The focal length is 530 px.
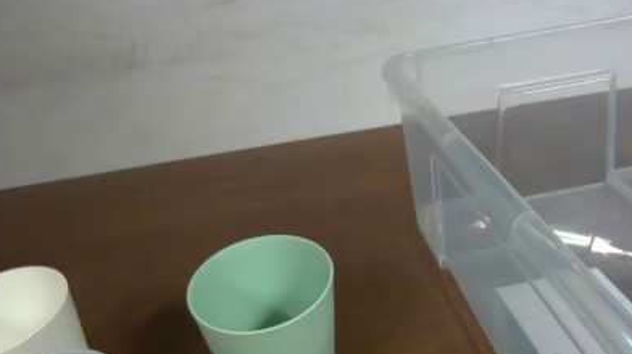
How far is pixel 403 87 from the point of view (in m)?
0.345

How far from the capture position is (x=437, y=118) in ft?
0.958

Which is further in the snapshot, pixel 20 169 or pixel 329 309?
pixel 20 169

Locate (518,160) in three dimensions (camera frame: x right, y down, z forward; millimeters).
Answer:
(169, -14, 439)

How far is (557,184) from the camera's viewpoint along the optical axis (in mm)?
450

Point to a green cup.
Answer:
(265, 324)

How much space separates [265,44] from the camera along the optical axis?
0.592 m

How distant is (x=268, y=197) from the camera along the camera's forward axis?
0.524 meters

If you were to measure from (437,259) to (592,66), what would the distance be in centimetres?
19.7

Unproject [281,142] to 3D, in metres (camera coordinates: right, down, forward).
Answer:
(-0.042, -0.041, 0.642)

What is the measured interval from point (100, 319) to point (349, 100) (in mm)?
368

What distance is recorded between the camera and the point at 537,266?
18.6 centimetres

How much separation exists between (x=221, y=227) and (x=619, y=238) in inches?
12.98

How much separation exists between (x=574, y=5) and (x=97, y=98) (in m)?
0.552

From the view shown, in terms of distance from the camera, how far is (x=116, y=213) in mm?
541

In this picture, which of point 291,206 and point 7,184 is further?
point 7,184

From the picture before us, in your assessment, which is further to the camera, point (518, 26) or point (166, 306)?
point (518, 26)

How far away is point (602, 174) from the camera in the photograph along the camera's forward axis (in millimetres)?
452
